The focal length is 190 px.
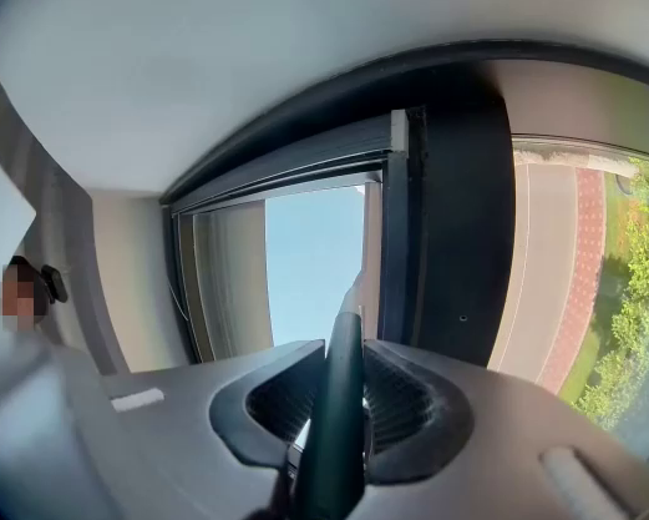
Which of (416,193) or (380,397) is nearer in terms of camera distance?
(380,397)

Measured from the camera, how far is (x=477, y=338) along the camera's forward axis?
0.119 metres

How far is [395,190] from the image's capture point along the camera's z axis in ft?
0.394

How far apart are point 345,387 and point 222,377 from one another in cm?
6.3

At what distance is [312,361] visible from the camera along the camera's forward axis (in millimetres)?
98

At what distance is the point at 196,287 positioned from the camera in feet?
2.183

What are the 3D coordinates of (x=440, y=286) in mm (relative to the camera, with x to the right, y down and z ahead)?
(89, 21, 128)

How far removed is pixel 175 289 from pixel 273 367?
71.2 cm

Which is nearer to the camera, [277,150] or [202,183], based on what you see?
[277,150]

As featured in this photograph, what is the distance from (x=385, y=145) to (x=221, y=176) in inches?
9.80

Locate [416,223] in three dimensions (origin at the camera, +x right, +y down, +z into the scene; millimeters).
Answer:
(66, -26, 124)

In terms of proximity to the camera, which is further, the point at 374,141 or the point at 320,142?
the point at 320,142

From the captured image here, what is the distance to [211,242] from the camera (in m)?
0.672

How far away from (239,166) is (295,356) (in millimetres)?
237

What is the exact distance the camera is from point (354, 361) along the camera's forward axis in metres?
0.103

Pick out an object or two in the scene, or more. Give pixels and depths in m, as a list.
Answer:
- dark handle (331, 417): 0.078 m

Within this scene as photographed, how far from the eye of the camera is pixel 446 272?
12.5cm

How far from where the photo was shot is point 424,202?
0.397 feet
